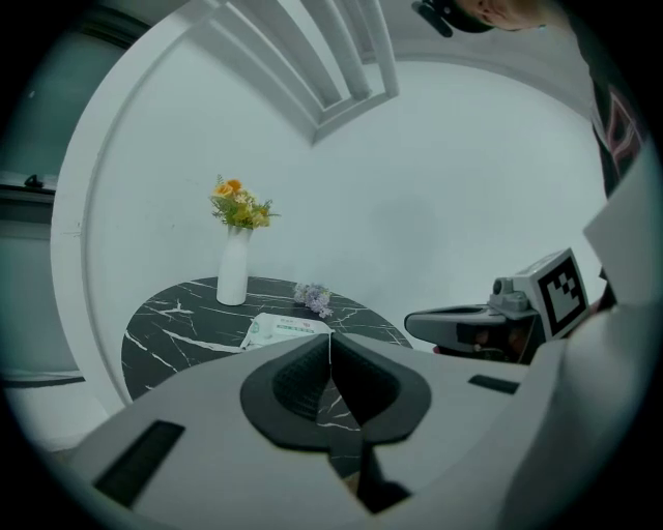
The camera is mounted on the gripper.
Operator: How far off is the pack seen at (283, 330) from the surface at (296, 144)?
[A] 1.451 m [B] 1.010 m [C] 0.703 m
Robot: [B]
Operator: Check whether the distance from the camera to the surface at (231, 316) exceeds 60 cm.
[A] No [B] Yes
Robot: [A]
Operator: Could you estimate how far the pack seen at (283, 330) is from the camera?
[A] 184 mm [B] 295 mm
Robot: [B]
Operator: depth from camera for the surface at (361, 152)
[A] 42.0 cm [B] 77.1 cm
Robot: [B]
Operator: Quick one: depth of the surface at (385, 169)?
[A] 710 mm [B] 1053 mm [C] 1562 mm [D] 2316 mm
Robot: [A]
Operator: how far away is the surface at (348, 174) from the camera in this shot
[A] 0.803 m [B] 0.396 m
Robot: [A]
